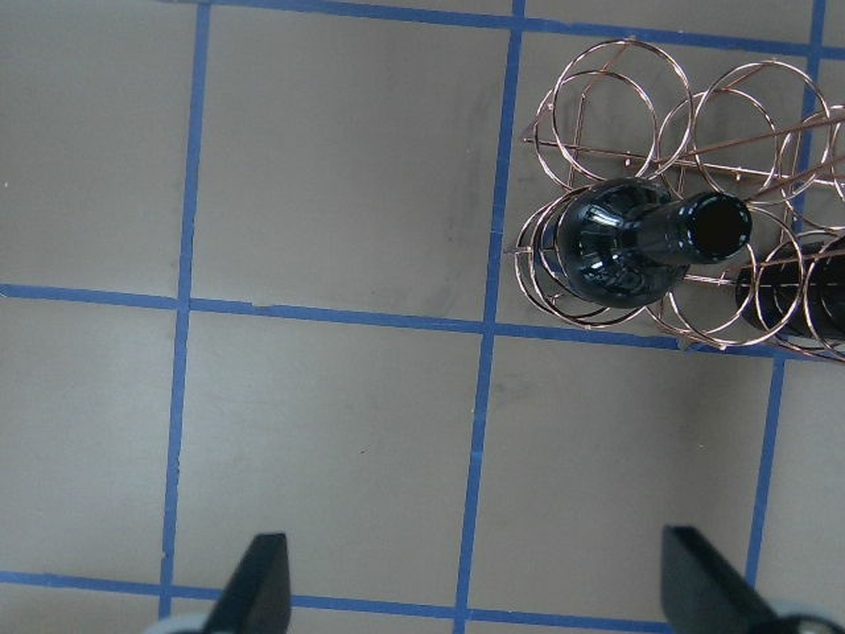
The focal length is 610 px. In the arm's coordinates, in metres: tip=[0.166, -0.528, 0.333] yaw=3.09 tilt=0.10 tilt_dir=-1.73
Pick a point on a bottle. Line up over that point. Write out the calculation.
Bottle: at (629, 241)
Where the gripper would land: (437, 384)
Error right in the picture ≈ 0.090 m
Error up in the picture ≈ 0.092 m
Picture right, in the arm's axes = (cos(yaw), sin(yaw)) = (cos(3.09), sin(3.09)) = (-0.999, 0.052)
Picture up, in the arm's axes = (-sin(yaw), cos(yaw)) = (-0.052, -0.999)
Move = error right × picture right + error up × picture up = 0.090 × (-0.999, 0.052) + 0.092 × (-0.052, -0.999) = (-0.095, -0.087) m
Goal = tip + move = (0.166, -0.528) + (-0.095, -0.087) = (0.071, -0.615) m
Distance to move = √((-0.095)² + (-0.087)²) = 0.129 m
Lined up to begin with (within 0.02 m)? 0.129 ≥ 0.02, so no
